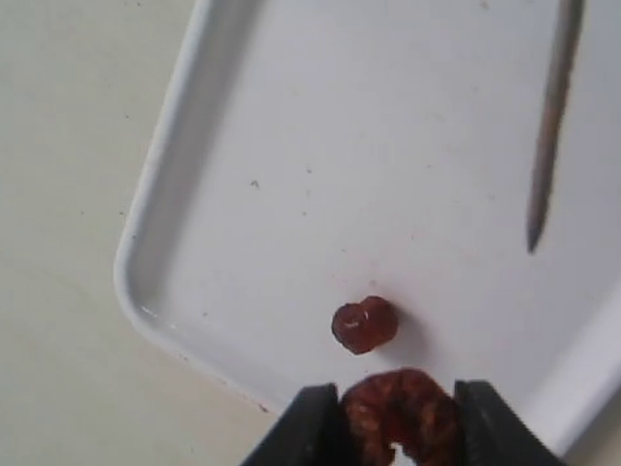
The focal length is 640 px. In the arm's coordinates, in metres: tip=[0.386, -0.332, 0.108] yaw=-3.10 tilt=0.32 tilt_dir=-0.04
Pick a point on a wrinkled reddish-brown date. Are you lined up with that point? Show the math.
Wrinkled reddish-brown date: at (398, 406)
Going straight down, the gripper lands at: (395, 430)
Error right in the image ≈ 0.002 m
Error up in the image ≈ 0.009 m
Image right, in the arm's axes = (cos(yaw), sin(yaw)) = (cos(-3.10), sin(-3.10)) = (-0.999, -0.042)
Image up, in the arm's axes = (-sin(yaw), cos(yaw)) = (0.042, -0.999)
Move = error right × image right + error up × image up = 0.002 × (-0.999, -0.042) + 0.009 × (0.042, -0.999) = (-0.002, -0.009) m
Target = tip + move = (0.386, -0.332) + (-0.002, -0.009) = (0.384, -0.341) m
Length of the move = √((-0.002)² + (-0.009)²) = 0.009 m
Lined up (within 0.02 m)? 0.009 < 0.02, so yes
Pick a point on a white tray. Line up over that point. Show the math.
White tray: at (341, 153)
Going straight down, the gripper lands at: (395, 430)
Error right in the image ≈ -0.059 m
Error up in the image ≈ 0.029 m
Image right, in the arm's axes = (cos(yaw), sin(yaw)) = (cos(-3.10), sin(-3.10)) = (-0.999, -0.042)
Image up, in the arm's axes = (-sin(yaw), cos(yaw)) = (0.042, -0.999)
Move = error right × image right + error up × image up = -0.059 × (-0.999, -0.042) + 0.029 × (0.042, -0.999) = (0.060, -0.026) m
Target = tip + move = (0.386, -0.332) + (0.060, -0.026) = (0.446, -0.358) m
Length of the move = √(0.060² + (-0.026)²) = 0.065 m
Lined up already (within 0.02 m)? 0.065 ≥ 0.02, so no
